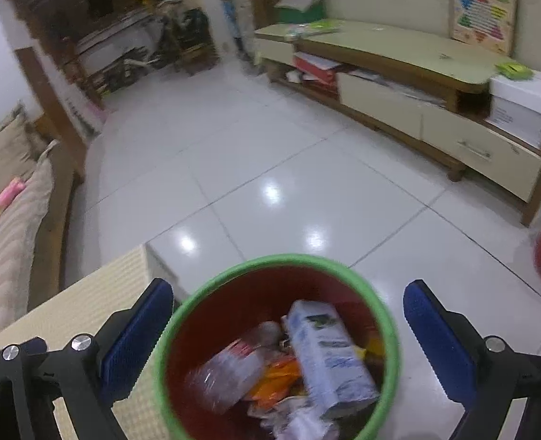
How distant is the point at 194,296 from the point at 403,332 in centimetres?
56.2

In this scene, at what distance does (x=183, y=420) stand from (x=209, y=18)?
3149 millimetres

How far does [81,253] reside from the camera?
1.219 m

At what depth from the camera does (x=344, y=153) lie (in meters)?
1.161

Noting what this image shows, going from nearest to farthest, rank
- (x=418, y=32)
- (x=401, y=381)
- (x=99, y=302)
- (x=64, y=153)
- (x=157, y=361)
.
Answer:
1. (x=157, y=361)
2. (x=99, y=302)
3. (x=401, y=381)
4. (x=418, y=32)
5. (x=64, y=153)

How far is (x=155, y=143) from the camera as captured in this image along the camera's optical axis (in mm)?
1762

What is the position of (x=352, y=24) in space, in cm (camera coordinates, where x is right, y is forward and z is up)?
(42.3, 124.8, 103.5)

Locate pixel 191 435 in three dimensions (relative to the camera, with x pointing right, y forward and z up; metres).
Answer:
(-0.078, 0.215, -0.206)

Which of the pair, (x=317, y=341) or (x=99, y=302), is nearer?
(x=317, y=341)

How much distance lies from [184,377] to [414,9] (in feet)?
4.931

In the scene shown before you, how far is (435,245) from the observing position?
0.769 metres

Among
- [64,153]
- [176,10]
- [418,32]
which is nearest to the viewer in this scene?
[418,32]

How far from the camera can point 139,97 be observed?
9.113 feet

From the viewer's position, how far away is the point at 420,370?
0.562 m

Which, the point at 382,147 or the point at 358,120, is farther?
the point at 358,120

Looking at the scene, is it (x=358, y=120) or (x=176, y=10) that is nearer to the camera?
(x=358, y=120)

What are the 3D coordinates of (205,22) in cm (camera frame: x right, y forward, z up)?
(-68.9, 239.3, 197.4)

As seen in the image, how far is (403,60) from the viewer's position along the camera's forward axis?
80.0cm

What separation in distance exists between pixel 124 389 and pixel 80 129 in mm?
2840

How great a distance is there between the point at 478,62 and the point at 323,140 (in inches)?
29.84

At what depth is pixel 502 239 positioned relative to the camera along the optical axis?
0.691 metres

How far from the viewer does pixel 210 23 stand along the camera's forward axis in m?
2.430

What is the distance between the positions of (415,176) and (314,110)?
2.384ft
